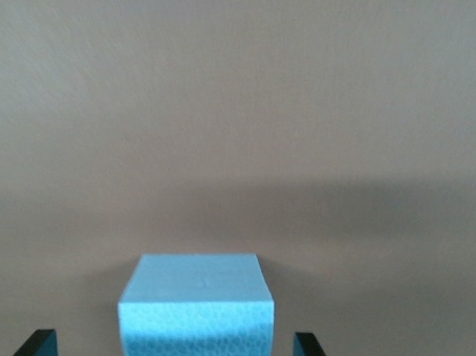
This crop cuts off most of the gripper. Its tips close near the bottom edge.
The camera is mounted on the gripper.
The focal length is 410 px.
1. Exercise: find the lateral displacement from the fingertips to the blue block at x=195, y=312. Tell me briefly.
Around 0.3in to the right.
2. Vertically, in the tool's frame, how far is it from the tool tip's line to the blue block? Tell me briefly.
Estimate: 0.7in up.
